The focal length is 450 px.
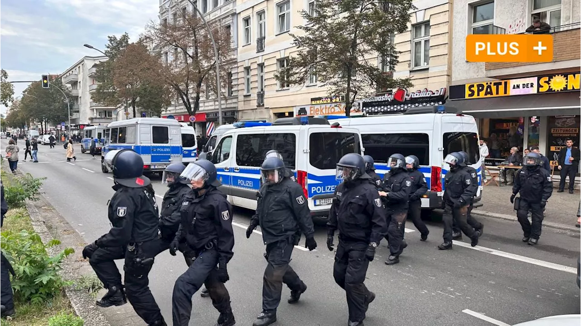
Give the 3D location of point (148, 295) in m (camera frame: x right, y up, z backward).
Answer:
(-1.37, -1.28, -4.34)

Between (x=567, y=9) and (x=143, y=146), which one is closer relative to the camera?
(x=567, y=9)

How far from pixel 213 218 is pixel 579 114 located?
43.4 feet

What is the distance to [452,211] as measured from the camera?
26.0 feet

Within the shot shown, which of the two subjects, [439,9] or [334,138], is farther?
[439,9]

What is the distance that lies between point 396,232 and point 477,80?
11.3 m

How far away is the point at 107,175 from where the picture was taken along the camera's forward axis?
19.4m

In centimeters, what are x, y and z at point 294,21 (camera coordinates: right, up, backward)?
(24, 786, -2491)

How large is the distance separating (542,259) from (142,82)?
28543 millimetres

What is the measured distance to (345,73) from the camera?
15.7 meters

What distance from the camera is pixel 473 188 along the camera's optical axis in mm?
7734

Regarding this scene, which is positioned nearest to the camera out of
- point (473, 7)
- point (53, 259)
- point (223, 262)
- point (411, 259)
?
point (223, 262)

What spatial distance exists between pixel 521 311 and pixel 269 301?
281 cm

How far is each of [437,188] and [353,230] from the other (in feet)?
19.1

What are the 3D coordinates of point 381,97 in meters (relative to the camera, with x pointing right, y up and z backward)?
(3.84, 2.78, -19.06)

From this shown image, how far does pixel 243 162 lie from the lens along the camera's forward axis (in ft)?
33.2

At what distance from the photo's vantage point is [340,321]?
188 inches

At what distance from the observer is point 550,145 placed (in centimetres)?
1517

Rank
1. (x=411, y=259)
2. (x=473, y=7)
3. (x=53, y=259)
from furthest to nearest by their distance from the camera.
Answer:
1. (x=473, y=7)
2. (x=411, y=259)
3. (x=53, y=259)

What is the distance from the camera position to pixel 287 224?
484 centimetres

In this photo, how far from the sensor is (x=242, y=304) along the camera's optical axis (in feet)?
17.1

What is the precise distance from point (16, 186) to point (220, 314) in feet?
28.5

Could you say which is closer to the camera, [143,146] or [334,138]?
[334,138]
